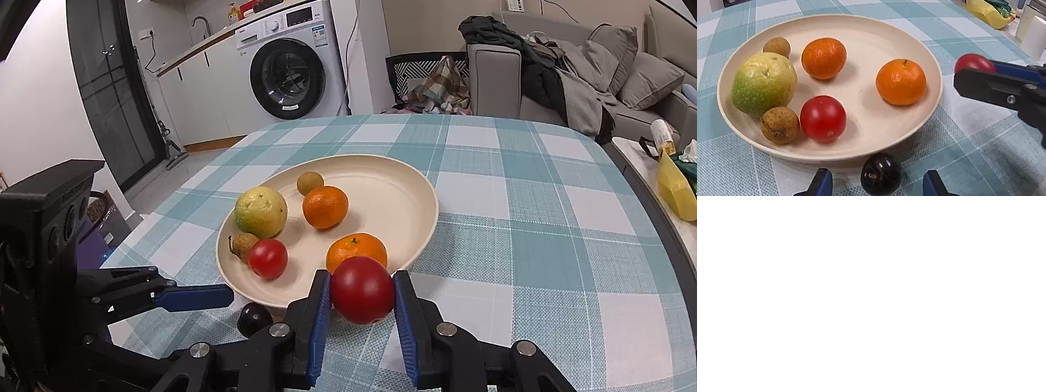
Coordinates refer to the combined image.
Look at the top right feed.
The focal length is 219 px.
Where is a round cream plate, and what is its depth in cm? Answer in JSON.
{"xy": [918, 51], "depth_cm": 21.1}
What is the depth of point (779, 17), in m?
0.29
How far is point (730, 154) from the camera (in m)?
0.14
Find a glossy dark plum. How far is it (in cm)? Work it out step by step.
Position in the image: (881, 175)
Edges: (865, 191), (895, 159)
Apparent span = sqrt((895 - 865)^2 + (191 - 159)^2) = 44 px
Actual span: about 2.6 cm
Distance from the camera = focal length * actual span / apparent span = 219 * 2.6 / 44 = 12.9 cm
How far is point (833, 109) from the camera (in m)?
0.14
